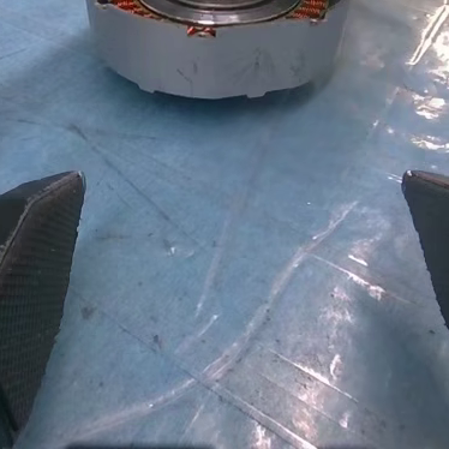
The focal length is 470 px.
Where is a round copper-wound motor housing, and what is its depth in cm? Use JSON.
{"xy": [183, 35], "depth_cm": 13.4}
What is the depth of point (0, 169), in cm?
13.9
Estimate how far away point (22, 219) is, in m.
0.075
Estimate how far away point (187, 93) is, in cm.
14.5
